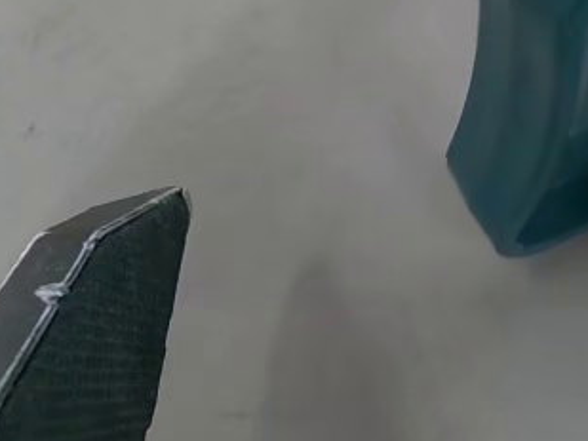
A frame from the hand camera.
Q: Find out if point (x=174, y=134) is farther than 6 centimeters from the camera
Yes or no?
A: yes
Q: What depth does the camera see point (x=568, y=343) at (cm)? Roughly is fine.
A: approx. 11 centimeters
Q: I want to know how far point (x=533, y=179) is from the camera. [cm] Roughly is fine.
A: approx. 9 centimeters
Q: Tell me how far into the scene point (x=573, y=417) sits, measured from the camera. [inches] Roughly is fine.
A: approx. 4 inches
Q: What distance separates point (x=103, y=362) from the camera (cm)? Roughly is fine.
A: approx. 8 centimeters
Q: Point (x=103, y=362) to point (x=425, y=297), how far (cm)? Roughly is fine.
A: approx. 6 centimeters
